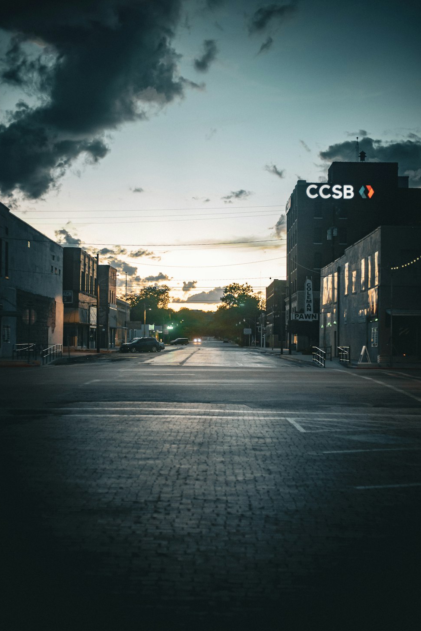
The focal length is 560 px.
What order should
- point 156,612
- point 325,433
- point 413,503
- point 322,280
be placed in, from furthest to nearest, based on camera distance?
point 322,280, point 325,433, point 413,503, point 156,612

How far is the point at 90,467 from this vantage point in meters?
7.61

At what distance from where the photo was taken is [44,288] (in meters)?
50.6

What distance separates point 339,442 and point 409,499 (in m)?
3.49

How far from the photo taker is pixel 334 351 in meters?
50.6

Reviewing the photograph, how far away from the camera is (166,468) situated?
770 cm

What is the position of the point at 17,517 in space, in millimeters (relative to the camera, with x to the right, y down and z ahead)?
(-1894, 1977, 5488)

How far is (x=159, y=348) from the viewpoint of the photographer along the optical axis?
66.4 meters

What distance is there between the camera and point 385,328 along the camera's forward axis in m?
37.1

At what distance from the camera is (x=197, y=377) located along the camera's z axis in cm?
2518

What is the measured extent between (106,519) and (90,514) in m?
0.22

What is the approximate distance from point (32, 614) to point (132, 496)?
2674 millimetres

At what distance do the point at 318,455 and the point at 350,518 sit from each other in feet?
10.3

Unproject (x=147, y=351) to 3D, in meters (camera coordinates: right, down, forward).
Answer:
(-7.33, 4.17, 64.80)

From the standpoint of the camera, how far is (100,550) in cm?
464

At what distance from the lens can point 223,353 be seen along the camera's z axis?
63.2m

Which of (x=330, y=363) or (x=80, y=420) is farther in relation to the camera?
(x=330, y=363)

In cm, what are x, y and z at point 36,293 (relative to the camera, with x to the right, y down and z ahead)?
(-1486, -186, 4790)

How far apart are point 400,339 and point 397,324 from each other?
1031mm

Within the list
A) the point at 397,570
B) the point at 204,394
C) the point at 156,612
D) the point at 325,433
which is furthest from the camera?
the point at 204,394

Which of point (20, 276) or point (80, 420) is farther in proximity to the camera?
point (20, 276)

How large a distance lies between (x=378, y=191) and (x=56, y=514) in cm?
7920

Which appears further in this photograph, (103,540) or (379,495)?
(379,495)
